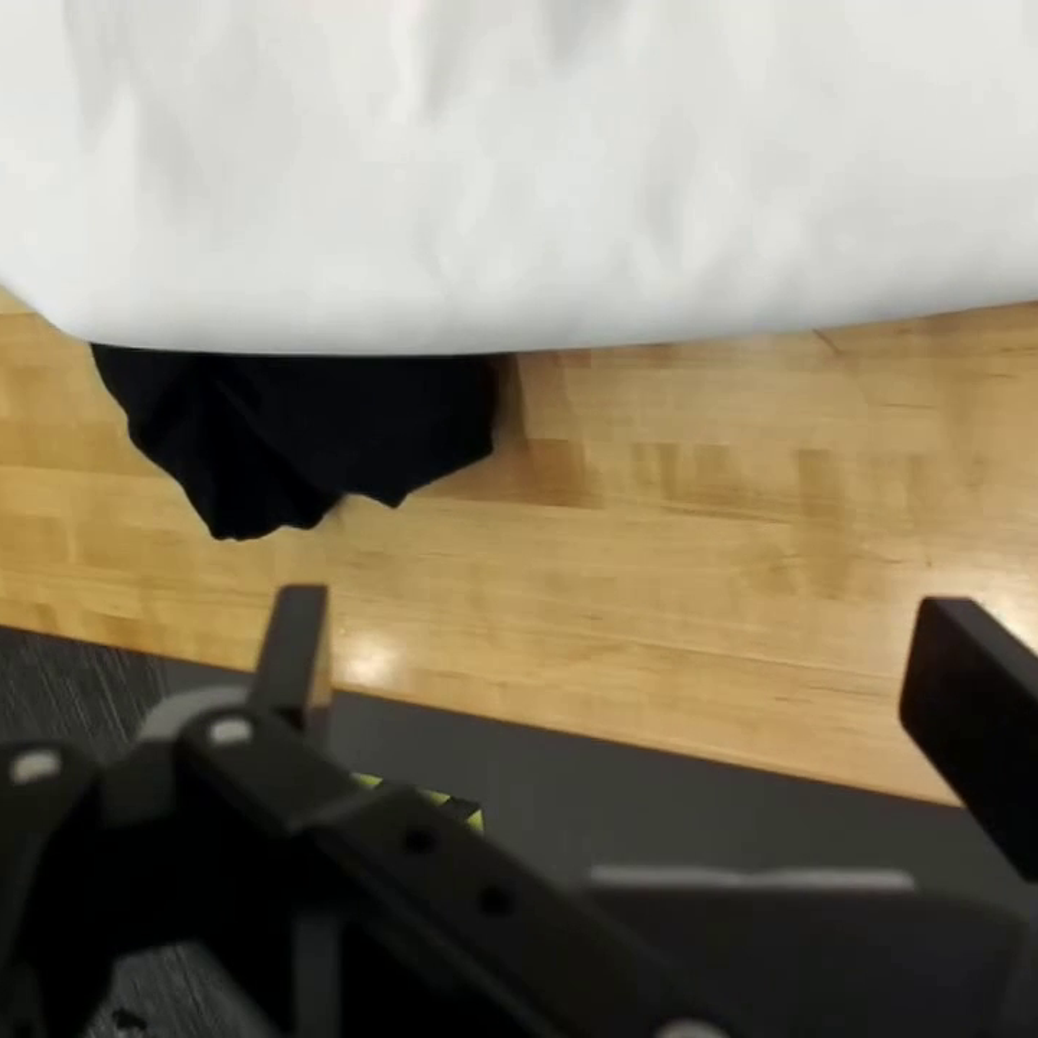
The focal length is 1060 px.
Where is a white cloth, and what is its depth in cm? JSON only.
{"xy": [518, 160], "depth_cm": 30.0}
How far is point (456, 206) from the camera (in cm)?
30.6
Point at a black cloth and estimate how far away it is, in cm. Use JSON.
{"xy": [316, 433], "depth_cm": 37.6}
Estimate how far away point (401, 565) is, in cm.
43.8
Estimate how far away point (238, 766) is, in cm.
10.6
